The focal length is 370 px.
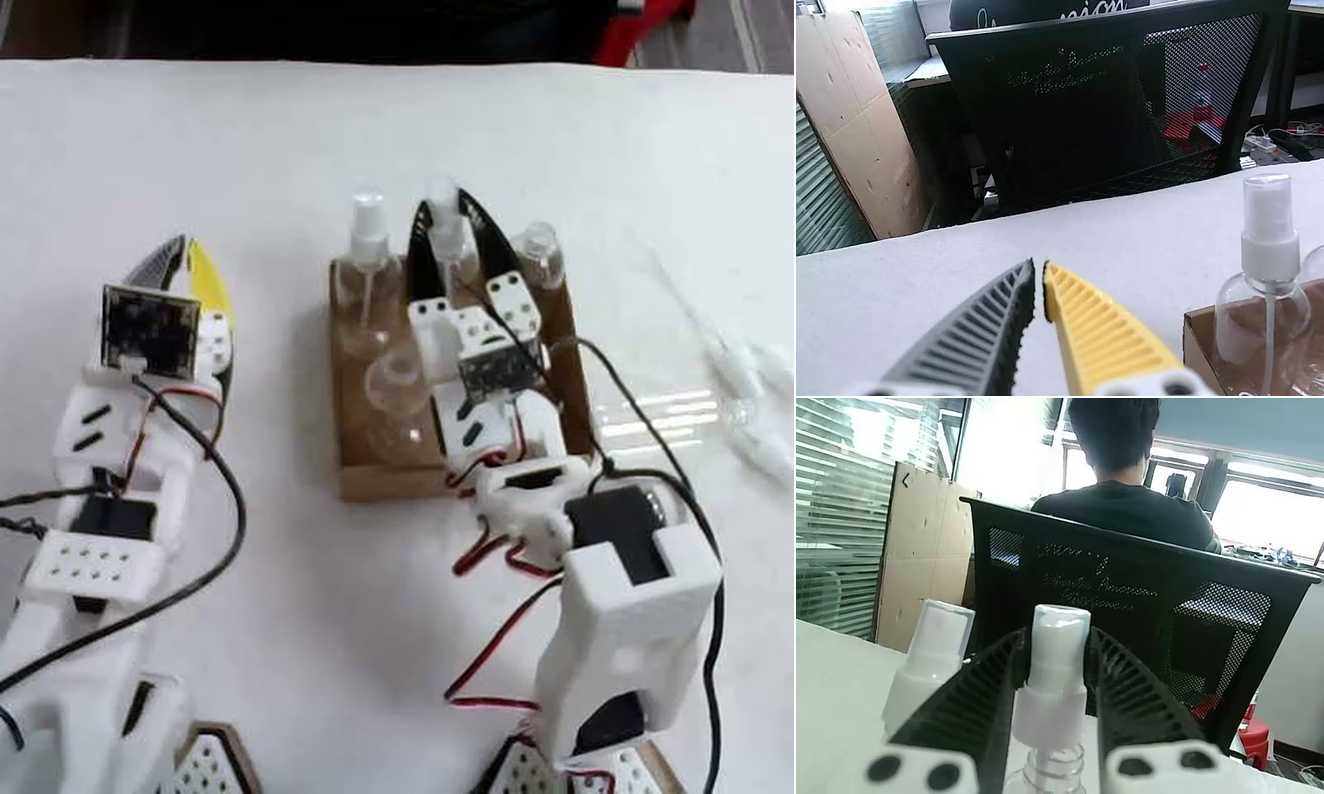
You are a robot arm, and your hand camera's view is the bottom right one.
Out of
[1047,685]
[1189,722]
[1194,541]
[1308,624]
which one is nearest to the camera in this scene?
[1189,722]

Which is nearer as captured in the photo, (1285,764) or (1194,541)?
(1194,541)

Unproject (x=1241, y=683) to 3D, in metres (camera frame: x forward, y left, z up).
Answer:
(0.463, -0.215, -0.109)

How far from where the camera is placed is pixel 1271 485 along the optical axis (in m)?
1.850

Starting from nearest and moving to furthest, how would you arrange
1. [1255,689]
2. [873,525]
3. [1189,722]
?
1. [1189,722]
2. [1255,689]
3. [873,525]

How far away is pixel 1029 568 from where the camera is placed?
51.1cm

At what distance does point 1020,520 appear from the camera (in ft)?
1.604

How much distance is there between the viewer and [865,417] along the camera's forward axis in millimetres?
960

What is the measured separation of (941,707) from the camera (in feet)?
0.307

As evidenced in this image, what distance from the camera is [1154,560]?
1.453 feet

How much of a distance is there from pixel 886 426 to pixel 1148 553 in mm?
930

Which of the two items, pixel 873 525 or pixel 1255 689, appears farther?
pixel 873 525

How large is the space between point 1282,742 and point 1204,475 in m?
1.338

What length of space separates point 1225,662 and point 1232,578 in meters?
0.111

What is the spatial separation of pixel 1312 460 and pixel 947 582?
1.645 meters

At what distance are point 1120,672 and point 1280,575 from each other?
0.364 meters

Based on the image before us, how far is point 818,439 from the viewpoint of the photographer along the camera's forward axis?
2.816 feet

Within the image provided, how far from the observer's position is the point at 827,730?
0.293m

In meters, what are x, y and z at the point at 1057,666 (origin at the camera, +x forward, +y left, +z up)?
(0.132, 0.004, -0.025)

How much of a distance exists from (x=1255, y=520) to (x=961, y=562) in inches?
58.61

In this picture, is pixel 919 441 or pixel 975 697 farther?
pixel 919 441

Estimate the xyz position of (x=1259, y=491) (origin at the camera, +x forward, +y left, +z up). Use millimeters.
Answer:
(1875, -963, 529)

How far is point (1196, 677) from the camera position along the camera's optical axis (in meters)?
0.484
